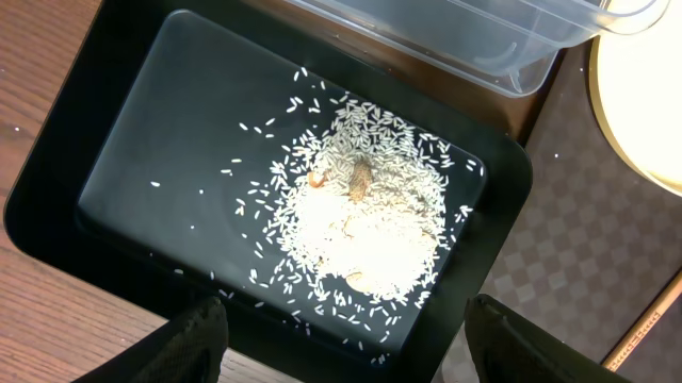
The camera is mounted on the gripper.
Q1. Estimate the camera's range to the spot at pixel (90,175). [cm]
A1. 23.4 cm.

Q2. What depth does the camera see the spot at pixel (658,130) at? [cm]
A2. 24.3 cm.

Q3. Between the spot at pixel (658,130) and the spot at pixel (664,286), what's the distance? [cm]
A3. 11.4 cm.

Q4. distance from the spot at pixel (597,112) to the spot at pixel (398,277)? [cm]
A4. 18.2 cm.

